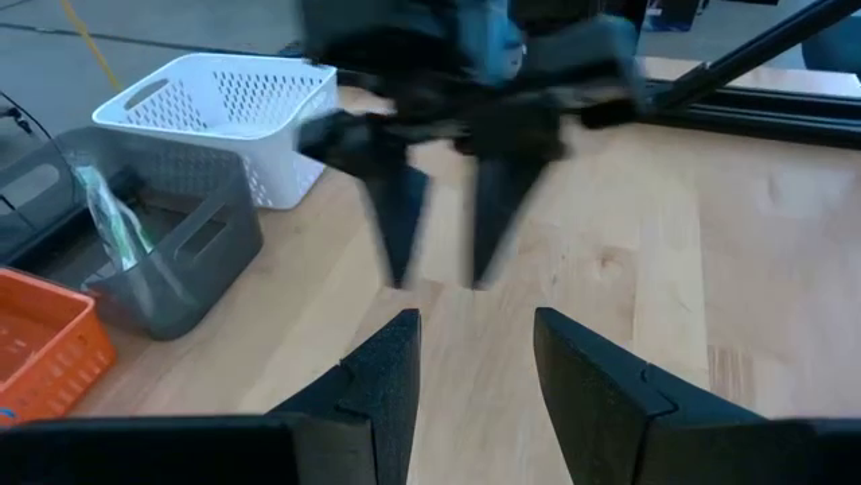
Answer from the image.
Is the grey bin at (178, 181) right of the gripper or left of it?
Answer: left
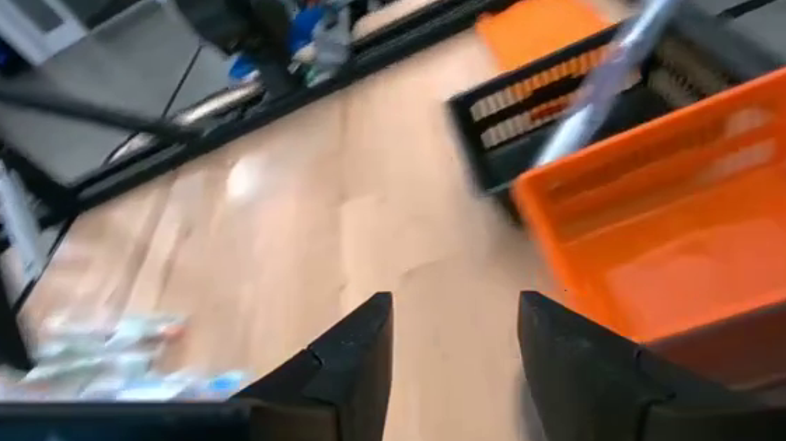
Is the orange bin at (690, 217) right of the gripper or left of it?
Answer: right
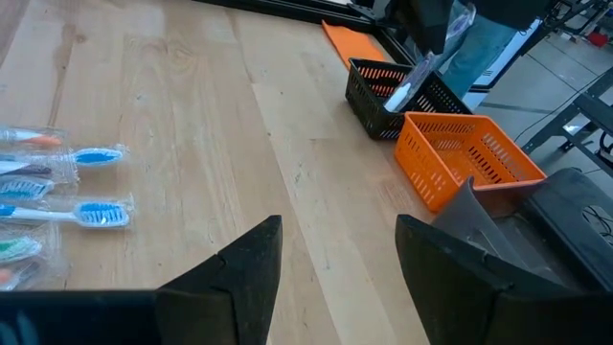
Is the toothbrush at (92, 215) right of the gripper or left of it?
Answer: left
